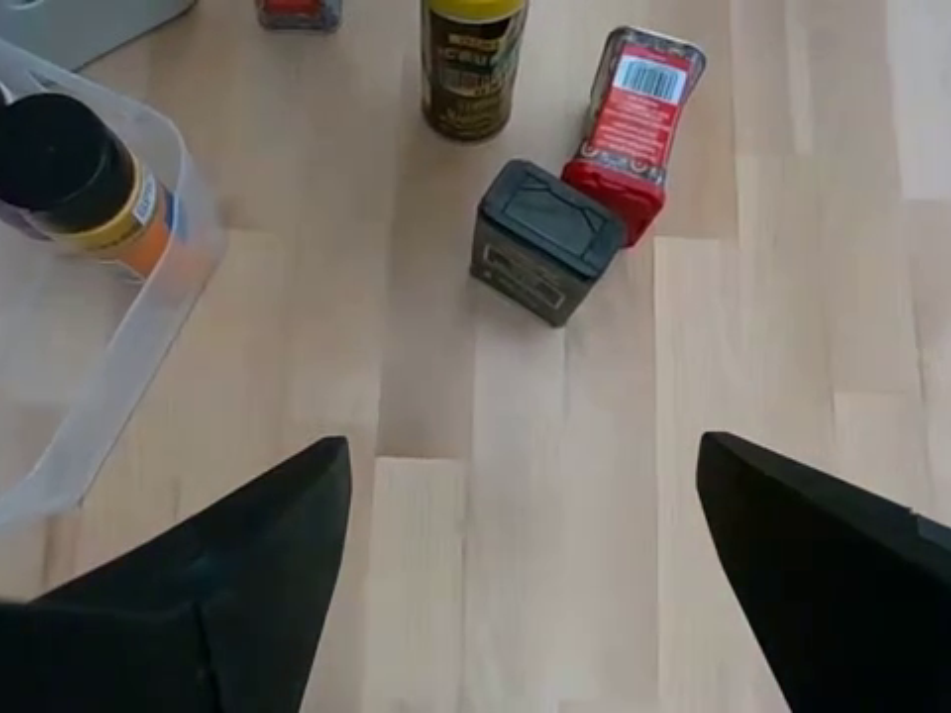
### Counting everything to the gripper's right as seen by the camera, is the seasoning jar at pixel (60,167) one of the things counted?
no

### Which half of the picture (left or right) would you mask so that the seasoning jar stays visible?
right

